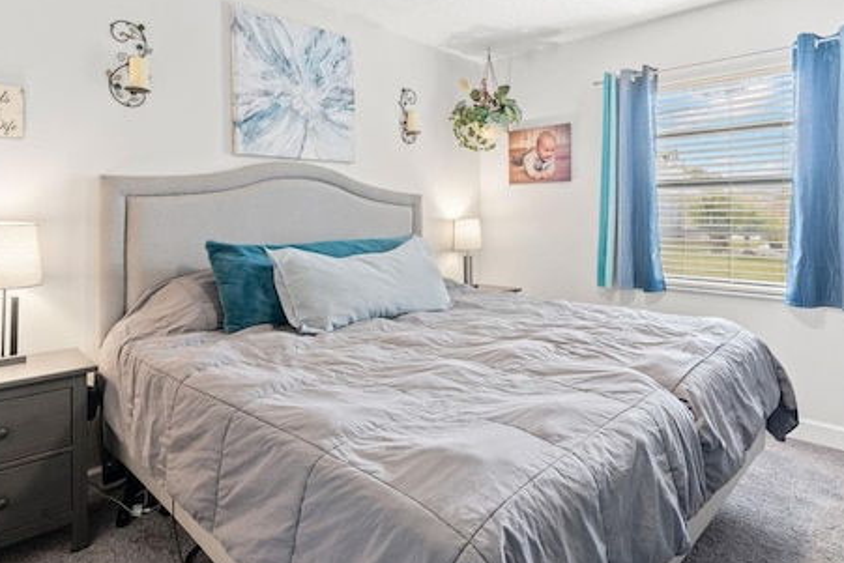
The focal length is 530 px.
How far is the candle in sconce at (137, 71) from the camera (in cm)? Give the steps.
Opposite edges: (137, 55), (137, 92)
Actual size: about 16.2 cm
Size in the image = 92 - 55 = 37 px
Depth = focal length * actual size / size in the image = 530 * 16.2 / 37 = 232.1 cm
